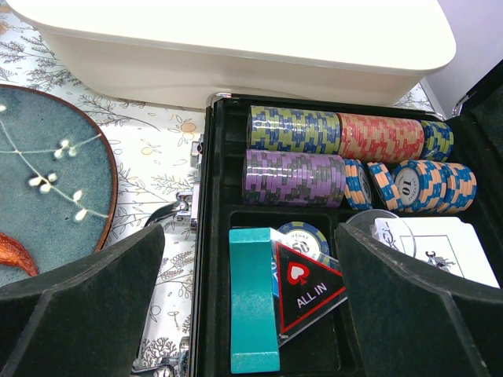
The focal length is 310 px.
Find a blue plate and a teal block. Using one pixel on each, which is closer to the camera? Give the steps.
Blue plate: pixel (61, 145), depth ≈ 22.3 cm
Teal block: pixel (254, 335), depth ≈ 16.2 cm
Depths: 16.2 < 22.3
Closer: teal block
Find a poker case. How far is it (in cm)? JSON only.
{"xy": [325, 349], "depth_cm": 18.1}
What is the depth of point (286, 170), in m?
0.201
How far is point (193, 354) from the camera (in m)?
0.143
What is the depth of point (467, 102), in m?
0.257
